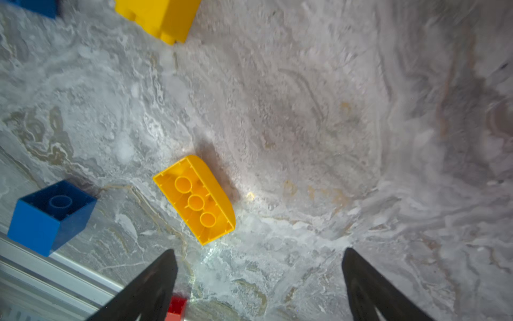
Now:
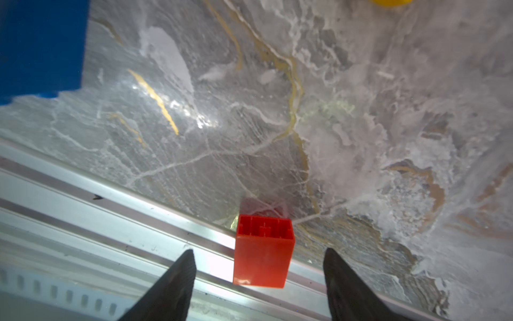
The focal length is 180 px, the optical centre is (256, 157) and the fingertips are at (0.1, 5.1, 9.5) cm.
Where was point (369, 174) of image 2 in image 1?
[225, 282]
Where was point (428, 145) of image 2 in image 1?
[251, 273]
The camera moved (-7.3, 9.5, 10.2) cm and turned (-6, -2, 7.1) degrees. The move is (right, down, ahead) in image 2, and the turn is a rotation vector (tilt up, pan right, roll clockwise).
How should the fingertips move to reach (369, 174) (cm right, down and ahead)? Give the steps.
Same point in image 1: (225, 282)
Lens distortion: small
With the camera's turn undone = (225, 282) rotated by (6, 2, -7.1) degrees = (247, 258)
Disparity in x = 247 − 369 = -122 px
Pixels from centre = 247 − 256 = -9 px
Depth = (focal length × move right − pixels from centre × move ahead) / disparity = (180 × (-7.3) − (-9) × 10.2) / (-122) = (-1314 − (-91.8)) / (-122) = -1222.2 / (-122) = 10.0 cm
Right of the camera = (x − centre x) × depth / focal length = (369 − 256) × 10.0 / 180 = 6.3 cm
Down from the camera = (y − centre y) × depth / focal length = (174 − 157) × 10.0 / 180 = 0.9 cm
From the fingertips = (right, down, depth) − fingertips = (6.3, 0.9, 10.0) − (0.1, 5.1, 9.5) = (6.2, -4.2, 0.5) cm
Is that point where the fingertips would close? no
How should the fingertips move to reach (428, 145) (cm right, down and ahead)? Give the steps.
Same point in image 1: (251, 273)
Lens distortion: small
With the camera's turn undone = (251, 273) rotated by (6, 2, -7.1) degrees = (270, 247)
Disparity in x = 270 − 428 = -158 px
Pixels from centre = 270 − 256 = 14 px
Depth = (focal length × move right − pixels from centre × move ahead) / disparity = (180 × (-7.3) − 14 × 10.2) / (-158) = (-1314 − 142.8) / (-158) = -1456.8 / (-158) = 9.2 cm
Right of the camera = (x − centre x) × depth / focal length = (428 − 256) × 9.2 / 180 = 8.8 cm
Down from the camera = (y − centre y) × depth / focal length = (145 − 157) × 9.2 / 180 = -0.6 cm
From the fingertips = (right, down, depth) − fingertips = (8.8, -0.6, 9.2) − (0.1, 5.1, 9.5) = (8.7, -5.7, -0.3) cm
Is that point where the fingertips would close? no
